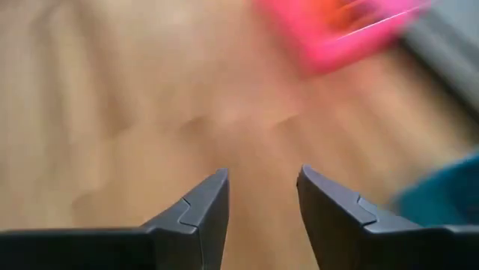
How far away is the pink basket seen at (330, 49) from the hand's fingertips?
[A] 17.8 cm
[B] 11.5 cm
A
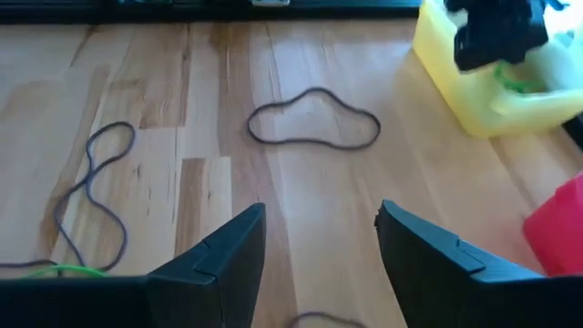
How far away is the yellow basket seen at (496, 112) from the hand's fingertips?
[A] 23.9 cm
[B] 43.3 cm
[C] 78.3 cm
A
